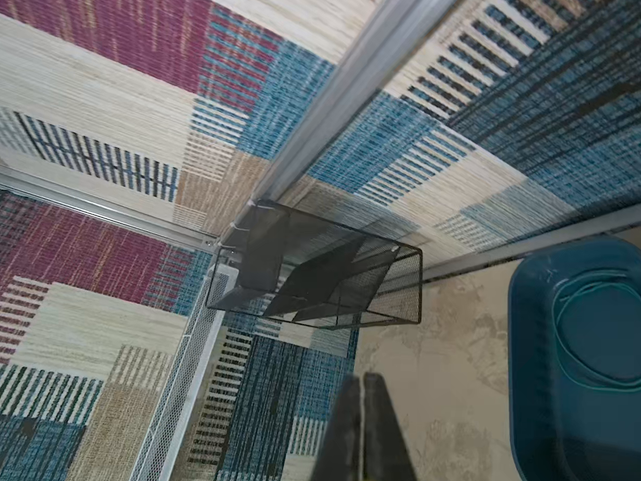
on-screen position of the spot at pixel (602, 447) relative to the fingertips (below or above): below
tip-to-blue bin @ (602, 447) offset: right 25.6 cm, then down 30.0 cm, then forward 15.5 cm
